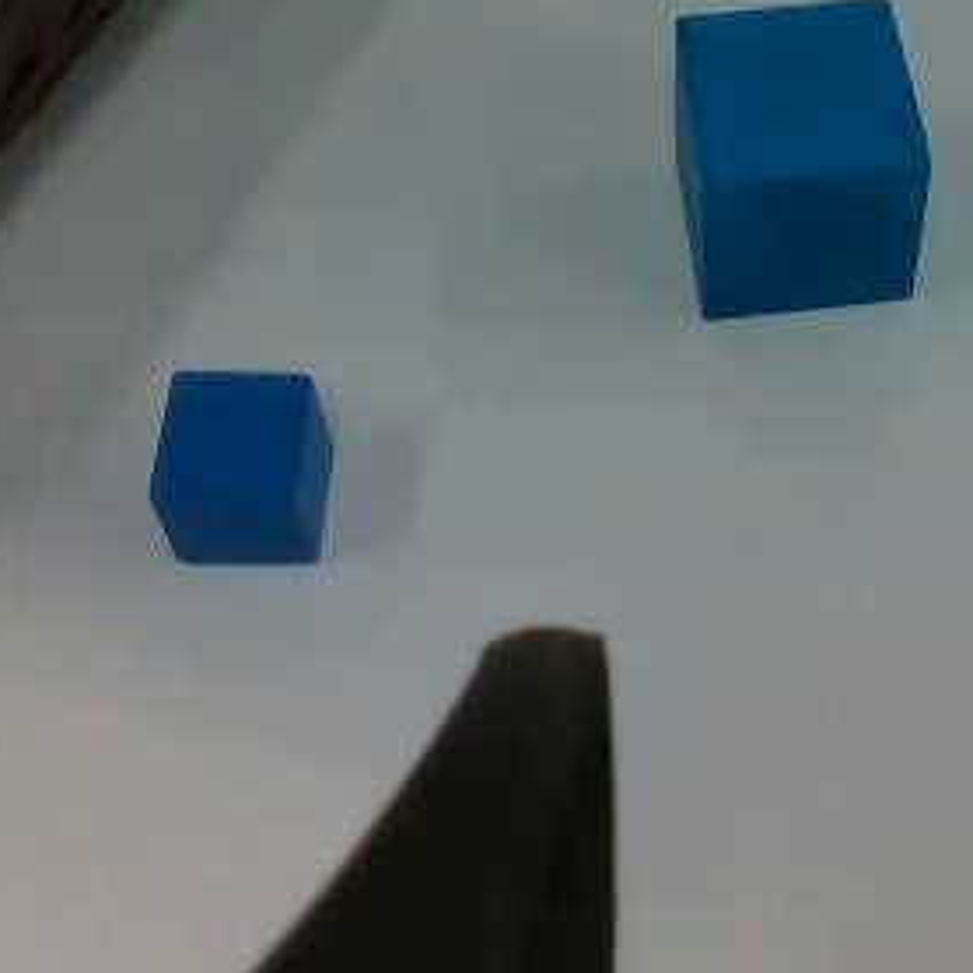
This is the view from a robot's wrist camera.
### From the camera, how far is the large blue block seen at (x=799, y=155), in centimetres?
44.9

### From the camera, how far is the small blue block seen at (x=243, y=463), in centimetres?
42.5

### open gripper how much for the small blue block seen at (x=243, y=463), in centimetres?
3.6

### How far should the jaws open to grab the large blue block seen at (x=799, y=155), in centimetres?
5.3

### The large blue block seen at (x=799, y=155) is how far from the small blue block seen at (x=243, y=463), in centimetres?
13.0

